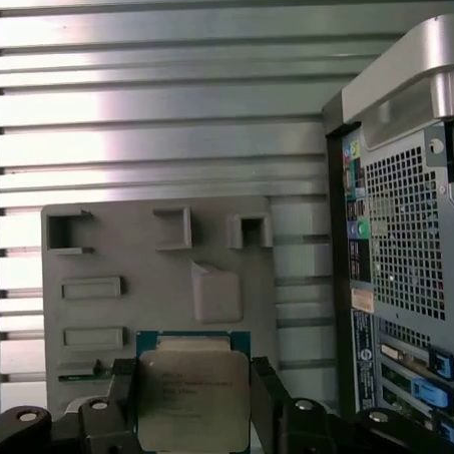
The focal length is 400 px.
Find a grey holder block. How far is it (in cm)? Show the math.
Location: (216, 288)
Endpoints: (194, 293), (240, 290)
Size in the image = sqrt((240 - 194)**2 + (293 - 290)**2) = 46 px
Actual size ~ 2.7 cm
Distance from the camera = focal length * actual size / size in the image = 400 * 2.7 / 46 = 23.5 cm
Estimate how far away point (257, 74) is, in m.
0.39
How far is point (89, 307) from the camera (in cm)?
37.3
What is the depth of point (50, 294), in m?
0.37
